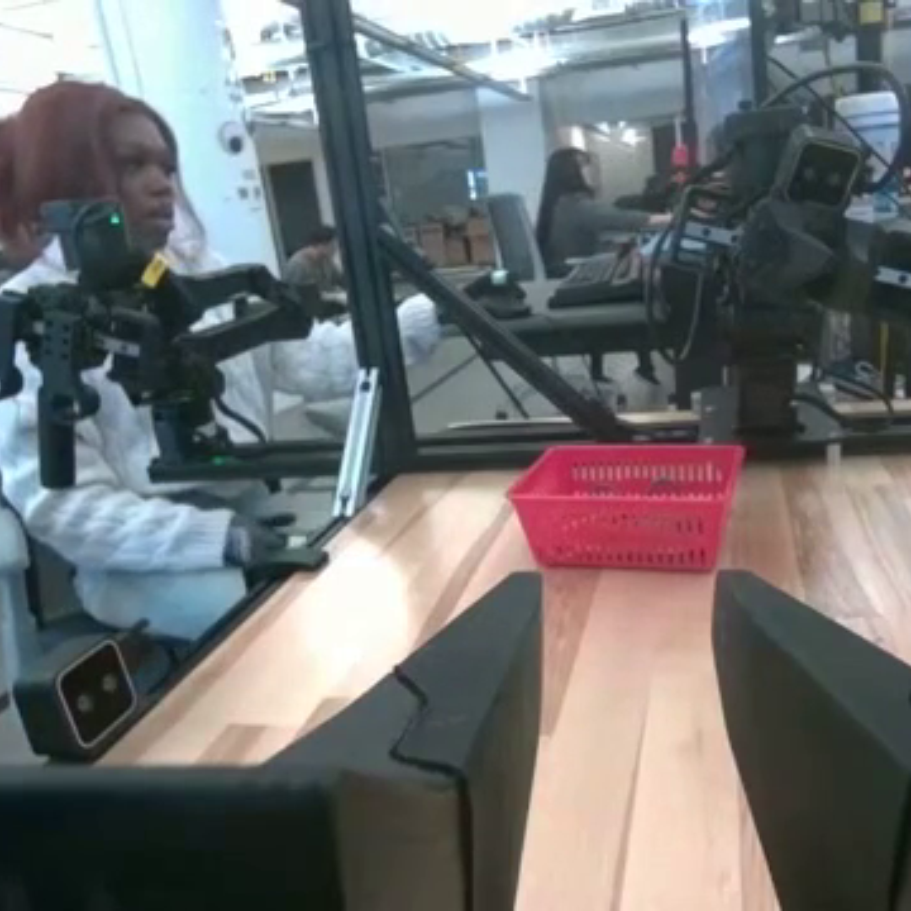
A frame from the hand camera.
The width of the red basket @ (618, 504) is 14.2 cm.
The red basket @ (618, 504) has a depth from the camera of 53.9 cm.
